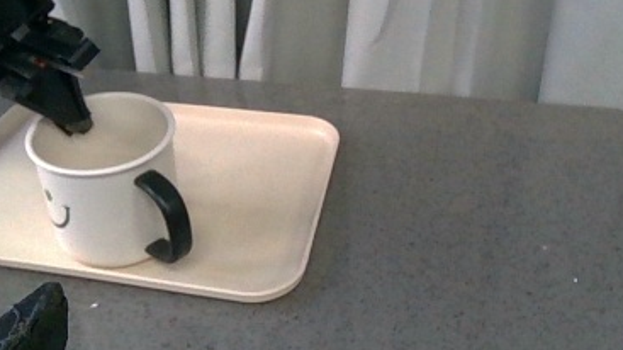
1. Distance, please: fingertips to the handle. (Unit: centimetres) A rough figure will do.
36
